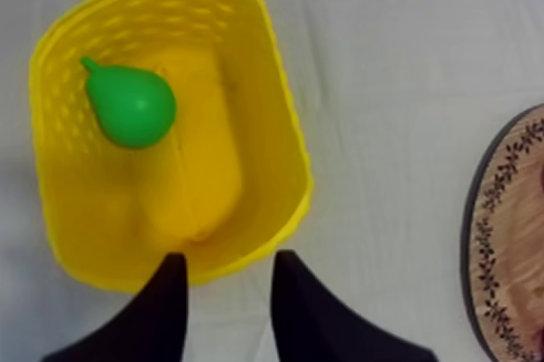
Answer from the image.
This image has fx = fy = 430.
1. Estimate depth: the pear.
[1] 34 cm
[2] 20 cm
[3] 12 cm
1
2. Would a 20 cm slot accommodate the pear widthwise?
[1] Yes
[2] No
1
